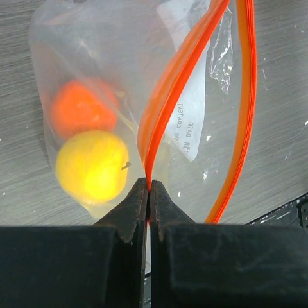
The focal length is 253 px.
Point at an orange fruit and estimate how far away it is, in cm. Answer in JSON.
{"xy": [77, 108], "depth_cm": 34.3}
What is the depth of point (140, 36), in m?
0.364
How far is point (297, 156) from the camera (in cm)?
50.6
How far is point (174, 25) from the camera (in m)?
0.374
